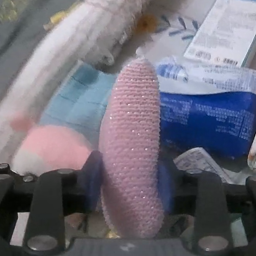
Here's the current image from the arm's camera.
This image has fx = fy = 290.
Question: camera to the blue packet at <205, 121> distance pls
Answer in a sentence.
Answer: I'd estimate 23.4 centimeters.

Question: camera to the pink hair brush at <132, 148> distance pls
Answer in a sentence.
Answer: I'd estimate 12.7 centimeters.

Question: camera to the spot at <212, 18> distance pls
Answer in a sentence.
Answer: I'd estimate 31.2 centimeters.

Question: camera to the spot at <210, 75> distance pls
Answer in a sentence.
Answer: I'd estimate 24.9 centimeters.

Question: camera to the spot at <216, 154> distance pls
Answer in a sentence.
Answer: I'd estimate 23.7 centimeters.

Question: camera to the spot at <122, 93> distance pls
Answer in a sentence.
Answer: I'd estimate 13.9 centimeters.

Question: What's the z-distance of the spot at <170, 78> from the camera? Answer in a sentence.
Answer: I'd estimate 25.8 centimeters.

